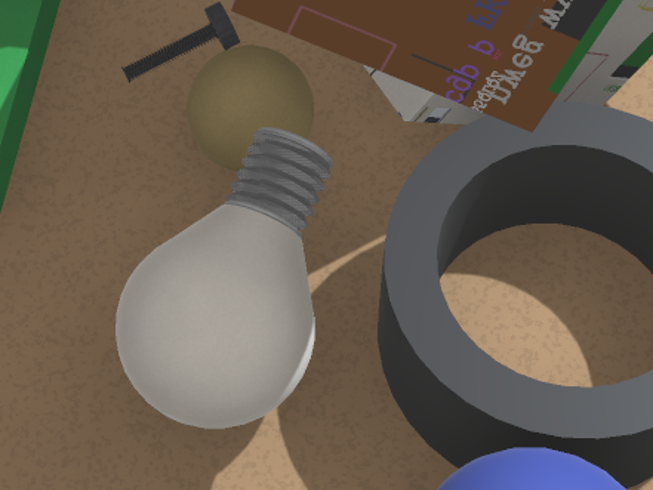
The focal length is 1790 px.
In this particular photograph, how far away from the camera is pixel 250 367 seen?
1.608ft

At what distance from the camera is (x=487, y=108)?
424 millimetres

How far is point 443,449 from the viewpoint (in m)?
0.523

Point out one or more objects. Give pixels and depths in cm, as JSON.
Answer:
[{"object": "bolt", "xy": [216, 28], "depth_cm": 54.9}, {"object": "bulb", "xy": [230, 295], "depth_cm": 48.8}]

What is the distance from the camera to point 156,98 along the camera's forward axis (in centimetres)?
58.4

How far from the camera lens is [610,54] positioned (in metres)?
0.544

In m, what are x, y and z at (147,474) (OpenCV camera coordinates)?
(-0.052, 0.067, 0.524)

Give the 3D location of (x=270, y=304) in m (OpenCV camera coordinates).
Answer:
(-0.015, 0.016, 0.492)

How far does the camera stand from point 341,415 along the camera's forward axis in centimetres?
53.3

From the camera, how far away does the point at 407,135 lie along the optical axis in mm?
578

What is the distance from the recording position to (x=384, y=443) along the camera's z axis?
1.737 feet
